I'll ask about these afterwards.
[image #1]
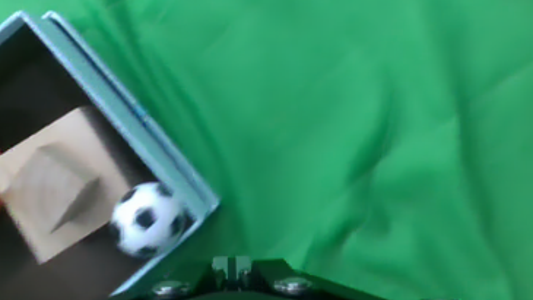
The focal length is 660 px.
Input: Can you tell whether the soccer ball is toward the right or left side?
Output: left
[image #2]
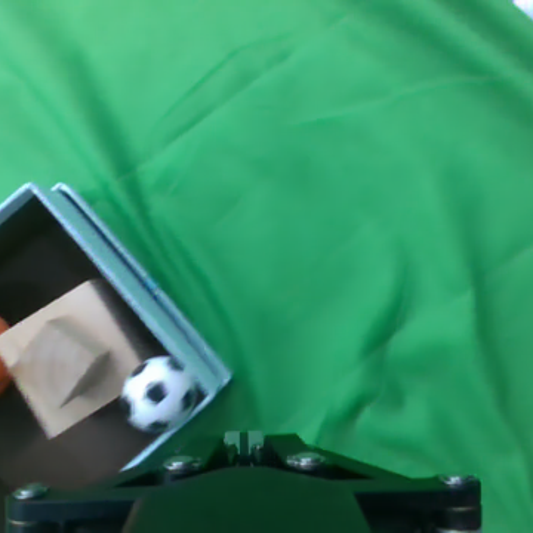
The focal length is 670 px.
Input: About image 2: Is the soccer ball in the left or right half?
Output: left
